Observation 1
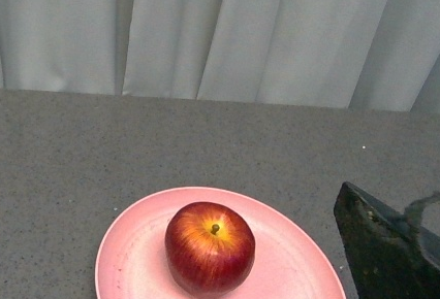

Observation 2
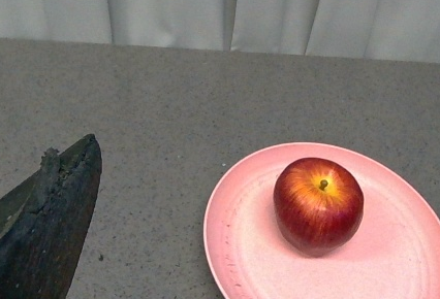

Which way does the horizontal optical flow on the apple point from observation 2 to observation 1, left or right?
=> Left
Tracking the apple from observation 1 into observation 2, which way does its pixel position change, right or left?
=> Right
